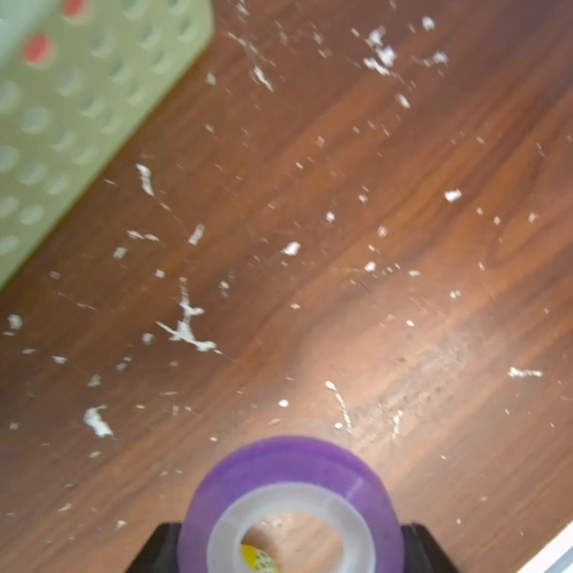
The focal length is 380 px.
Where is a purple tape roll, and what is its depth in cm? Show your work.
Location: (281, 469)
Edge pixels: (180, 532), (400, 532)
Apparent size = 400 - 180 = 220 px
Physical size ~ 4.8 cm
Depth = focal length * physical size / apparent size = 380 * 4.8 / 220 = 8.3 cm
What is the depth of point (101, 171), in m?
0.17
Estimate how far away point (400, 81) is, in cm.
18.0
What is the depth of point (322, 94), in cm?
17.8
